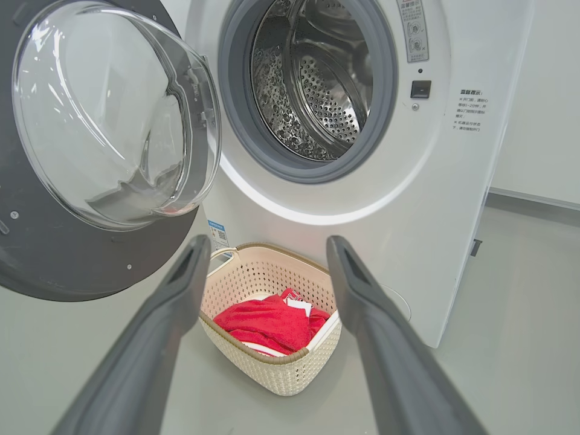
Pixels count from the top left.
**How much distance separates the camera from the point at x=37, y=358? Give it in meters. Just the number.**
0.571

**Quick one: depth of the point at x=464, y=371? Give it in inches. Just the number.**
21.2

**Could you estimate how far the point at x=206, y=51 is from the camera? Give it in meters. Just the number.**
0.530

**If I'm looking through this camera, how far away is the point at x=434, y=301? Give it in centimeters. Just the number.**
51.5

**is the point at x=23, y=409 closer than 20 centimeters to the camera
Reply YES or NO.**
NO.

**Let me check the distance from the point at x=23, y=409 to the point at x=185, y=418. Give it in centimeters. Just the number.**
32.6

